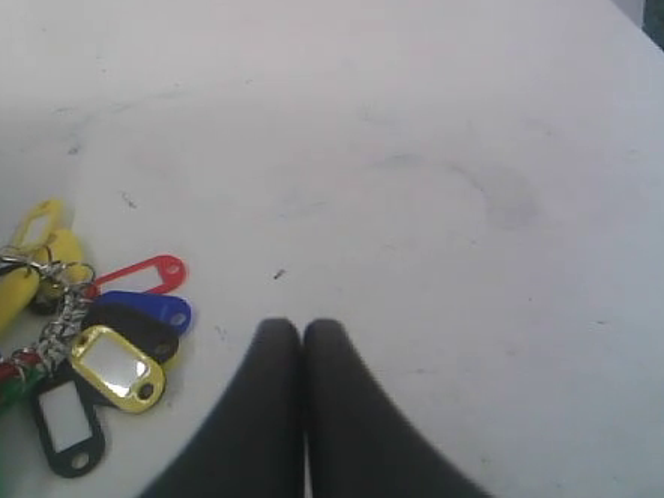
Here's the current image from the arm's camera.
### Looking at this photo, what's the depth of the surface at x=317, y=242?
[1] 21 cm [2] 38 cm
2

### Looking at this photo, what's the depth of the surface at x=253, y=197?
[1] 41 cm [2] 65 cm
1

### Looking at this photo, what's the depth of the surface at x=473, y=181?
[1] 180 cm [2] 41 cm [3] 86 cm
2

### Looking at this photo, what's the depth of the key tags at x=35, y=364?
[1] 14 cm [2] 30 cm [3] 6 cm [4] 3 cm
2

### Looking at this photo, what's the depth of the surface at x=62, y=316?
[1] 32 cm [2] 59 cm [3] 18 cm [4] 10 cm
1

